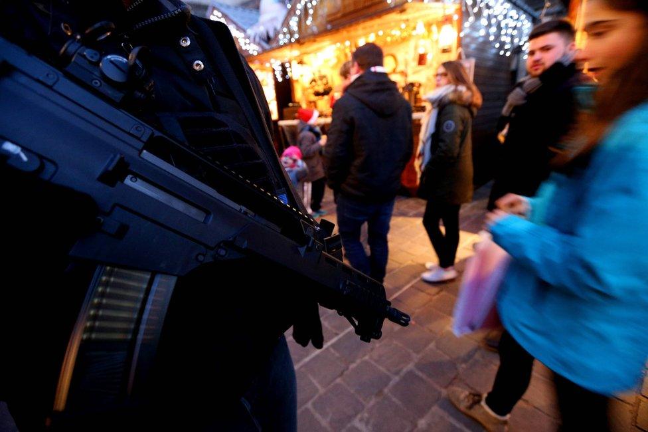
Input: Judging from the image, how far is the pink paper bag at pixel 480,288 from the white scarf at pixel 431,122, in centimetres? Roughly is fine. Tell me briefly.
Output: Around 156 cm, point to point.
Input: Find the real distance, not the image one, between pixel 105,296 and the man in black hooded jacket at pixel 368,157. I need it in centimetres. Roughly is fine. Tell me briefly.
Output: Roughly 165 cm in a straight line.
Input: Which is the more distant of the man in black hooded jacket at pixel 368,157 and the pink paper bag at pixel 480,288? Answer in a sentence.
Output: The more distant is the man in black hooded jacket.
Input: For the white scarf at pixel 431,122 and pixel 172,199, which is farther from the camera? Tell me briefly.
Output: the white scarf at pixel 431,122
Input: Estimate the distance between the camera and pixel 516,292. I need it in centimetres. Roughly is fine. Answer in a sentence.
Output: It's roughly 112 cm from the lens.
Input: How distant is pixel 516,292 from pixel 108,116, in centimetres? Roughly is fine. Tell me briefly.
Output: Around 127 cm, point to point.
